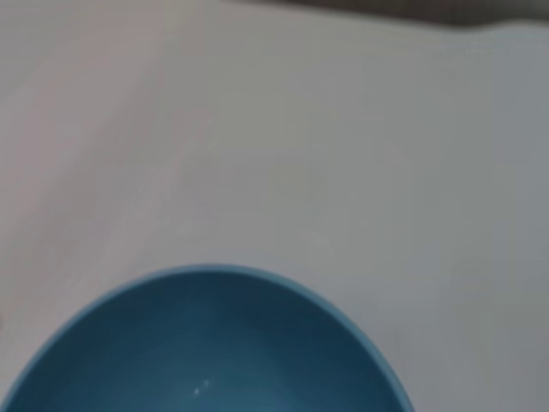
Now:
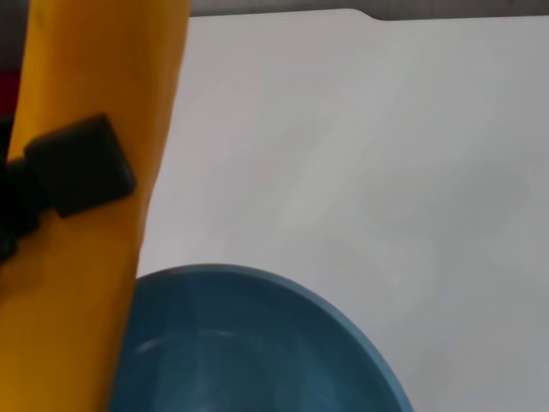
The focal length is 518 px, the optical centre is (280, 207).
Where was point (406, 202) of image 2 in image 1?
[122, 163]
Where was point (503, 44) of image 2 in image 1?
[237, 32]
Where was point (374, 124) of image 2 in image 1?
[108, 87]
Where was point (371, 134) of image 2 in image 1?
[103, 96]
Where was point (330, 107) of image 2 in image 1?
[68, 65]
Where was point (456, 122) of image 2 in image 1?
[182, 95]
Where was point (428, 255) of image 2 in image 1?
[133, 212]
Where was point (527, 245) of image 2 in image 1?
[218, 207]
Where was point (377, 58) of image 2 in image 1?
[125, 25]
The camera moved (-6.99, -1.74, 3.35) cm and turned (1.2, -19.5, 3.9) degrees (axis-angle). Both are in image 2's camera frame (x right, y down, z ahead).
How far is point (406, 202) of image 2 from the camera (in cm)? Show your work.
Same point in image 1: (122, 163)
Lens distortion: small
Corrected for the turn = (122, 163) rotated by (-1.2, 19.5, -3.9) degrees = (301, 180)
Shift in x = 301 - 406 = -105 px
Pixels from centre = 301 - 280 = 21 px
Depth = (focal length · move right - pixels from centre · move ahead) / shift = (518 · (-6.99) - 21 · 3.35) / (-105) = (-3620.82 - 70.35) / (-105) = -3691.17 / (-105) = 35.2 cm
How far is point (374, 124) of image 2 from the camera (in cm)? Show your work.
Same point in image 1: (108, 87)
Lens distortion: small
Corrected for the turn = (108, 87) rotated by (-1.2, 19.5, -3.9) degrees = (284, 110)
Shift in x = 284 - 374 = -90 px
Pixels from centre = 284 - 280 = 4 px
Depth = (focal length · move right - pixels from centre · move ahead) / shift = (518 · (-6.99) - 4 · 3.35) / (-90) = (-3620.82 - 13.4) / (-90) = -3634.22 / (-90) = 40.4 cm
